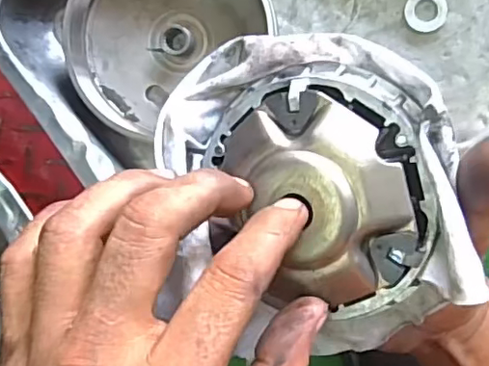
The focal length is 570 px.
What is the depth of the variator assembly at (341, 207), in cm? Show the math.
Edges: (328, 94), (330, 307)
Real span ≈ 8.8 cm
Span in pixels = √((330 - 328)² + (307 - 94)²) = 213 px
Distance from the camera = focal length · real span / span in pixels = 570 · 8.8 / 213 = 23.5 cm
